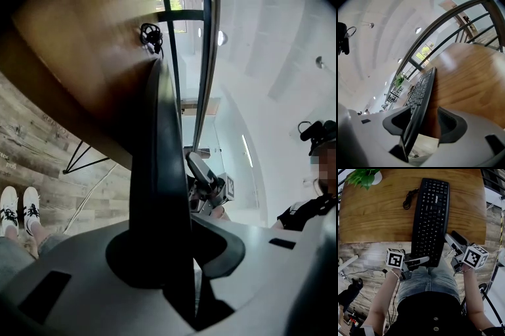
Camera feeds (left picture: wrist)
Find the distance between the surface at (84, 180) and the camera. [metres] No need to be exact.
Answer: 0.71
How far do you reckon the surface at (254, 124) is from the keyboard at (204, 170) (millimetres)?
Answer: 2619
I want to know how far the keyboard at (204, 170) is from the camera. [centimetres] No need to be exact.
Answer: 20
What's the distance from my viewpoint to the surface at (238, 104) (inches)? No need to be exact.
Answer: 74
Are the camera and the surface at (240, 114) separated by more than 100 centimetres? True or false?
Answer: True
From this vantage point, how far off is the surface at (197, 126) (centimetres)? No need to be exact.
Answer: 98
